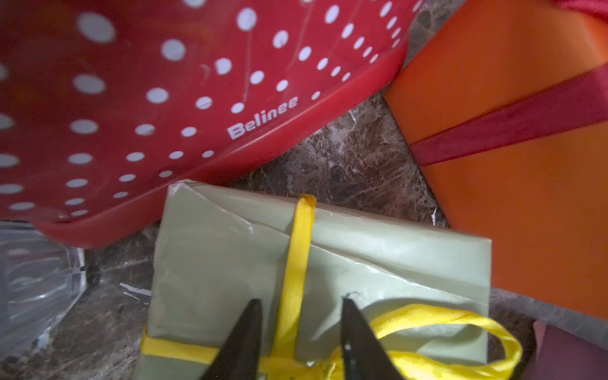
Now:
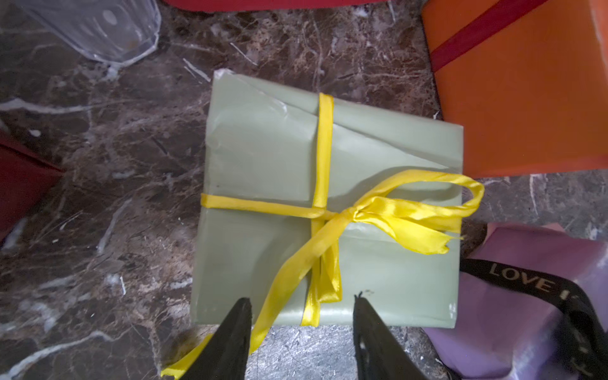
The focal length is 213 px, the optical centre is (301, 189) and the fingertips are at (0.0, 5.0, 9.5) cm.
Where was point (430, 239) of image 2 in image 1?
out of view
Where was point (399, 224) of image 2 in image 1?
out of view
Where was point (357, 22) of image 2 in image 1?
[310, 144]
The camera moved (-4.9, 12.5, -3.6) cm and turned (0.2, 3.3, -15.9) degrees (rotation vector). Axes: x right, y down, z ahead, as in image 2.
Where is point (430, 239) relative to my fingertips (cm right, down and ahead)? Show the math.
In image 1: out of view, so can't triangulate
Estimated depth ~ 13.1 cm
Right of the camera ~ 7.9 cm
Down from the camera ~ 2.9 cm
Offset = (right, down, depth) - fingertips = (7.9, 2.9, 13.1) - (0.0, 5.0, 9.5) = (7.9, -2.1, 3.6) cm
If I closed now, would that point be between the fingertips? no
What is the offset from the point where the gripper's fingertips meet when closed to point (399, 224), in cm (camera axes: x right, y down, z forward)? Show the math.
In image 1: out of view, so can't triangulate
Estimated depth ~ 12.5 cm
Right of the camera ~ 5.8 cm
Down from the camera ~ 1.9 cm
Offset = (right, down, depth) - fingertips = (5.8, 1.9, 12.5) - (0.0, 5.0, 9.5) = (5.8, -3.1, 3.0) cm
If I closed now, would that point be between the fingertips? no
